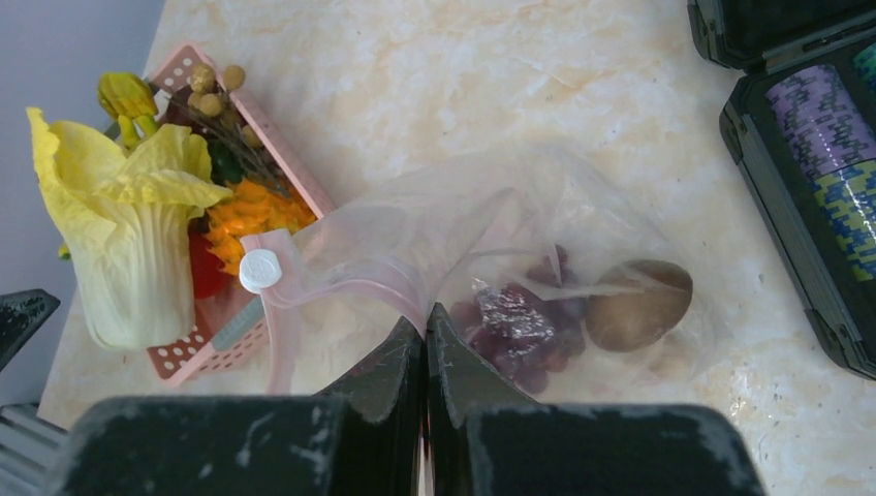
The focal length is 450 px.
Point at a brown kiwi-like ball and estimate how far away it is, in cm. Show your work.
Position in the image: (630, 317)
Edges: (590, 301), (686, 311)
Size in pixels = sqrt((686 - 590)^2 + (311 - 301)^2) = 97 px
Physical size ≈ 6.5 cm
Distance = focal length * physical size / size in pixels = 450 * 6.5 / 97 = 30.2 cm
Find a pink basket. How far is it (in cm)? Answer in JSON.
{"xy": [229, 336], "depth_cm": 36.6}
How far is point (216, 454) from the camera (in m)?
0.031
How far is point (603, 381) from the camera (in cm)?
33.3
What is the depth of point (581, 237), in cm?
35.4
